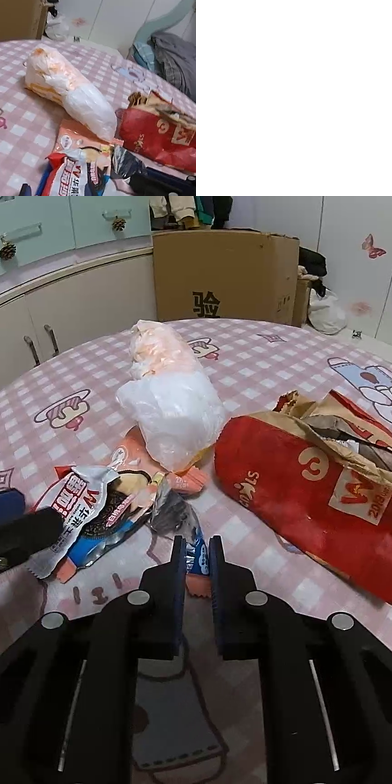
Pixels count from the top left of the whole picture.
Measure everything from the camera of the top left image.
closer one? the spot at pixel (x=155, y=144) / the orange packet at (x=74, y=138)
the orange packet at (x=74, y=138)
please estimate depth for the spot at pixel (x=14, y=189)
approx. 11.7 cm
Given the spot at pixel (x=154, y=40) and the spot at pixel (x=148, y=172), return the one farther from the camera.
the spot at pixel (x=154, y=40)
